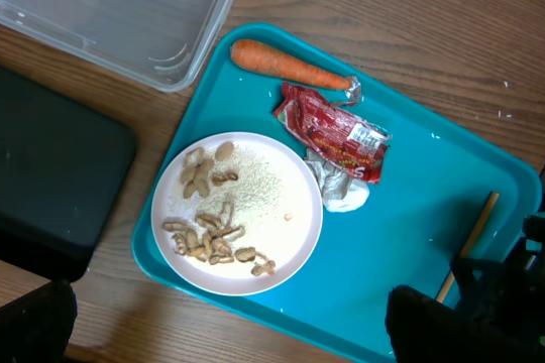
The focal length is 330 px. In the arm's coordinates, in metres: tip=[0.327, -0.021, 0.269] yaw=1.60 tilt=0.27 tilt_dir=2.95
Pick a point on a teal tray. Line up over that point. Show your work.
Teal tray: pixel (389, 245)
Where the gripper would land: (216, 166)
Offset right in the image ≈ 0.208 m
Offset up in the image ≈ -0.097 m
Image right, in the arm's axes = (cos(yaw), sin(yaw)) = (cos(1.60), sin(1.60)) = (-0.029, 1.000)
Image up, in the arm's axes = (-sin(yaw), cos(yaw)) = (-1.000, -0.029)
Move = offset right × image right + offset up × image up = 0.208 × (-0.029, 1.000) + (-0.097) × (-1.000, -0.029) = (0.091, 0.211) m
New position = tip + move = (0.327, -0.021) + (0.091, 0.211) = (0.418, 0.190) m
Distance to move = √(0.091² + 0.211²) = 0.230 m
Lined up before the move (within 0.02 m)? 0.230 ≥ 0.02, so no
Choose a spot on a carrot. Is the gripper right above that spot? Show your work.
Carrot: pixel (256, 56)
Where the gripper would land: (216, 166)
Offset right in the image ≈ 0.038 m
Offset up in the image ≈ 0.110 m
Image right, in the arm's axes = (cos(yaw), sin(yaw)) = (cos(1.60), sin(1.60)) = (-0.029, 1.000)
Image up, in the arm's axes = (-sin(yaw), cos(yaw)) = (-1.000, -0.029)
Move = offset right × image right + offset up × image up = 0.038 × (-0.029, 1.000) + 0.110 × (-1.000, -0.029) = (-0.111, 0.035) m
New position = tip + move = (0.327, -0.021) + (-0.111, 0.035) = (0.216, 0.014) m
Distance to move = √((-0.111)² + 0.035²) = 0.116 m
Lined up (within 0.02 m)? 0.116 ≥ 0.02, so no
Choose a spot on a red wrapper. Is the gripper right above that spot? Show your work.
Red wrapper: pixel (348, 140)
Where the gripper would land: (216, 166)
Offset right in the image ≈ 0.141 m
Offset up in the image ≈ 0.029 m
Image right, in the arm's axes = (cos(yaw), sin(yaw)) = (cos(1.60), sin(1.60)) = (-0.029, 1.000)
Image up, in the arm's axes = (-sin(yaw), cos(yaw)) = (-1.000, -0.029)
Move = offset right × image right + offset up × image up = 0.141 × (-0.029, 1.000) + 0.029 × (-1.000, -0.029) = (-0.033, 0.140) m
New position = tip + move = (0.327, -0.021) + (-0.033, 0.140) = (0.294, 0.119) m
Distance to move = √((-0.033)² + 0.140²) = 0.144 m
Lined up (within 0.02 m)? 0.144 ≥ 0.02, so no
